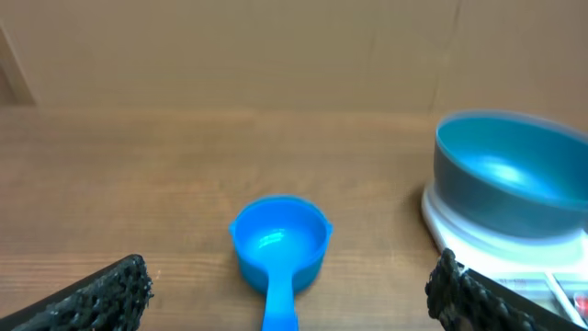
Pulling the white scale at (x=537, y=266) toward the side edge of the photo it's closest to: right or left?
right

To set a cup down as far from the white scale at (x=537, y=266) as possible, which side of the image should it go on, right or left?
left

